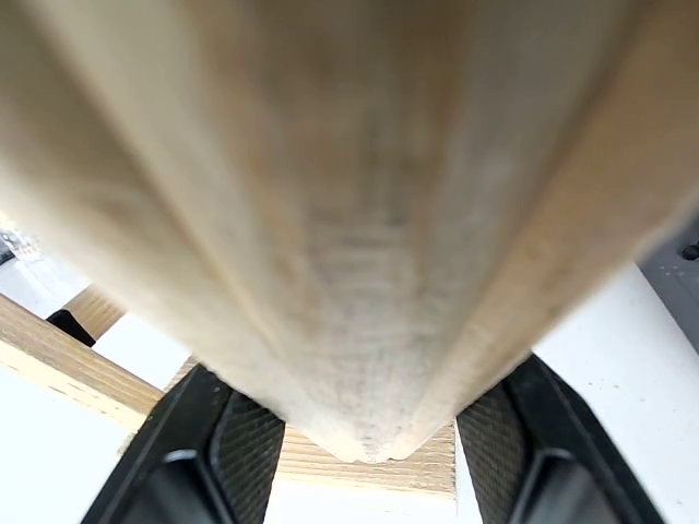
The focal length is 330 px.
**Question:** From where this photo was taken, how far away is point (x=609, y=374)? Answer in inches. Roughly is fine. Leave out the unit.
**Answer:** 10

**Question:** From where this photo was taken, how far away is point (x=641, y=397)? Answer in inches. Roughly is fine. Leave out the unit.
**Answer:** 9

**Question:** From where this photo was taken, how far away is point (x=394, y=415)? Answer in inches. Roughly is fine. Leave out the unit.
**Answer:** 3

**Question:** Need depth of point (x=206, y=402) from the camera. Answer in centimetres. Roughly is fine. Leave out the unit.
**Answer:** 6

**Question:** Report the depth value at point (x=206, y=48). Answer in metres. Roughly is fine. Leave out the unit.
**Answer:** 0.03

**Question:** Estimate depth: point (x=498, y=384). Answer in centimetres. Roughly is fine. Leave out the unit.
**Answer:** 6

